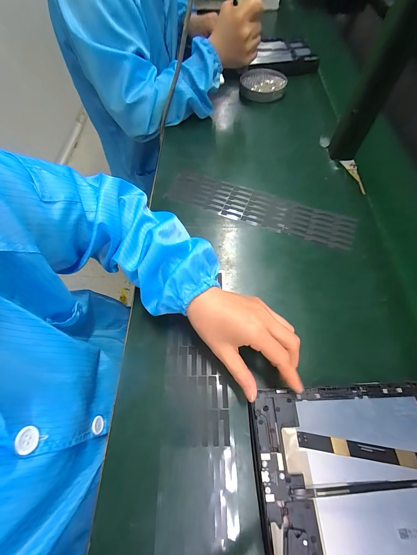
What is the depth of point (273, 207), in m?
0.428
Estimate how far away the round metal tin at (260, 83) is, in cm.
62.1
